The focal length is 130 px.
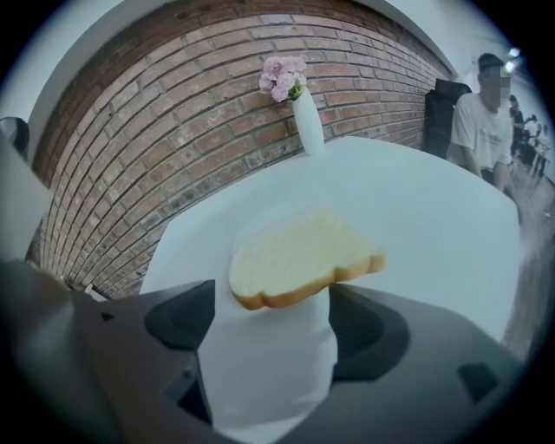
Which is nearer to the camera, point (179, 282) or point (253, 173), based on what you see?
point (179, 282)

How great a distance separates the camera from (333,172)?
0.920ft

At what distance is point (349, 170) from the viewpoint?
0.266m

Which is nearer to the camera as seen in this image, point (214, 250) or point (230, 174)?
point (214, 250)

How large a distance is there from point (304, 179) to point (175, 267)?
13.67 inches

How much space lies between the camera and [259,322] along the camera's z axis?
0.387 ft

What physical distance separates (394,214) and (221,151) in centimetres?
45.3

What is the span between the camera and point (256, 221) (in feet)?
0.798

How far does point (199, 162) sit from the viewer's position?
0.362m

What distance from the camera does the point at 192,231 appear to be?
1.000 feet

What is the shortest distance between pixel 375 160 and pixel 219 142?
0.435 m

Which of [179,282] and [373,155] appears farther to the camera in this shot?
[373,155]

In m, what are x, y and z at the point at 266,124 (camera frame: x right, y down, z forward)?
(-0.022, -0.307, 0.361)

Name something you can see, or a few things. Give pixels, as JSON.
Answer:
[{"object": "bread", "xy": [299, 256]}]

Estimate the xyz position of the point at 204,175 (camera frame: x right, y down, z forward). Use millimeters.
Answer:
(-227, -149, 388)

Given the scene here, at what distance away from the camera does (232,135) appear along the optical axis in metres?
0.351

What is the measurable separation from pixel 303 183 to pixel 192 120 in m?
0.364

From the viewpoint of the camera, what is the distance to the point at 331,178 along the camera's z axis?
10.45 inches
